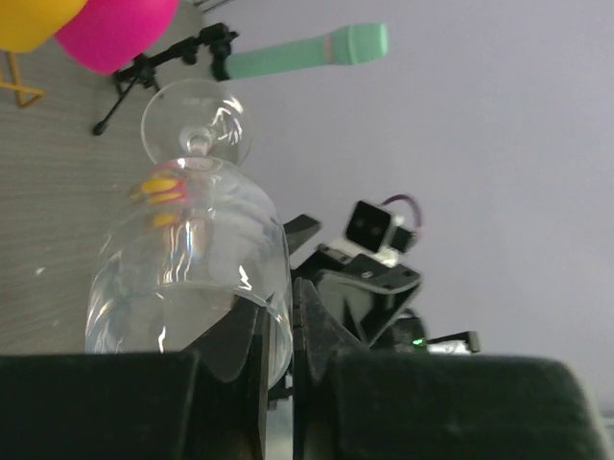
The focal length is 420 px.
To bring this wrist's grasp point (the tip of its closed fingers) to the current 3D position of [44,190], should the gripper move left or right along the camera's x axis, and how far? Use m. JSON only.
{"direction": "left", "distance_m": 0.302}

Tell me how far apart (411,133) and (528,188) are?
0.236 metres

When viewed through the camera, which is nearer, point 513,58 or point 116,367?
point 116,367

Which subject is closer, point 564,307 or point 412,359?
point 412,359

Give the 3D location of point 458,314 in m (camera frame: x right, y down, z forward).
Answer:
(0.299, 0.169, 0.838)

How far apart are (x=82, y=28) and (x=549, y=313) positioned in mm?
844

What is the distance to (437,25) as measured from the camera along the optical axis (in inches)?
31.55

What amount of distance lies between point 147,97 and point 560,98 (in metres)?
0.719

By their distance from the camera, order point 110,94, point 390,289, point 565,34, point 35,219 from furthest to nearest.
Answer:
point 565,34 → point 110,94 → point 35,219 → point 390,289

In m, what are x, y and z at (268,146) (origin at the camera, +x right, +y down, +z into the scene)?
(-0.089, -0.190, 0.935)

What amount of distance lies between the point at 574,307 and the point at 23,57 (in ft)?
3.110

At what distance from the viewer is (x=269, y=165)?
93.7cm

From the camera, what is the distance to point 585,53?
2.395 ft

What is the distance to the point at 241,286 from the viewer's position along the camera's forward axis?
0.413ft

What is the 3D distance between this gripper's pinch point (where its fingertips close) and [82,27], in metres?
0.298

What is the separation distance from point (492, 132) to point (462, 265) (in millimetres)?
258

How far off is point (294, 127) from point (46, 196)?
550 millimetres

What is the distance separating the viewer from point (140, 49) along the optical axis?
0.351 metres

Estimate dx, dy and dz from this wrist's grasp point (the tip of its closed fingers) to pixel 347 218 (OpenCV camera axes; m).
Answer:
(0.096, -0.042, 0.742)

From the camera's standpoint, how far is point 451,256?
32.74 inches

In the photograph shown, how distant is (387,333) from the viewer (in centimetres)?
38.4

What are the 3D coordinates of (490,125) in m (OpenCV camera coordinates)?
(0.340, -0.195, 0.787)

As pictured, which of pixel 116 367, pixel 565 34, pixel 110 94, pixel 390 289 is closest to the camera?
pixel 116 367

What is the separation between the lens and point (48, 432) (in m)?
0.029

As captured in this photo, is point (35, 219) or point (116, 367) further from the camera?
point (35, 219)

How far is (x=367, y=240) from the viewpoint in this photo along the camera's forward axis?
0.388 meters

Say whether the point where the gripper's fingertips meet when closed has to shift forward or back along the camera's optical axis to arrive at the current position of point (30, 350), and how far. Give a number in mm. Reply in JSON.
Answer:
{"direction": "forward", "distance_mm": 273}
